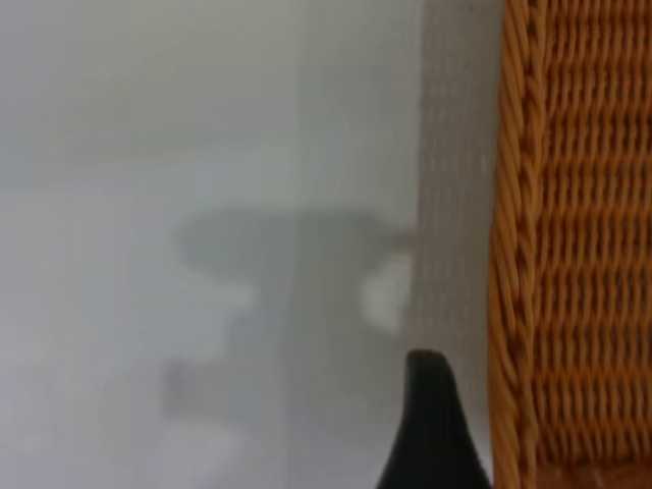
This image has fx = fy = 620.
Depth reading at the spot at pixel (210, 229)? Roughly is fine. It's roughly 0.31 meters from the lens.
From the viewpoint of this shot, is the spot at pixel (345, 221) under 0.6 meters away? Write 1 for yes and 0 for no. 1
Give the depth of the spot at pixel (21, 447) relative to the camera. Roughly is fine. That's 0.30 meters.
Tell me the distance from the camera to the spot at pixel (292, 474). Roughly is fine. It's about 0.30 meters away.
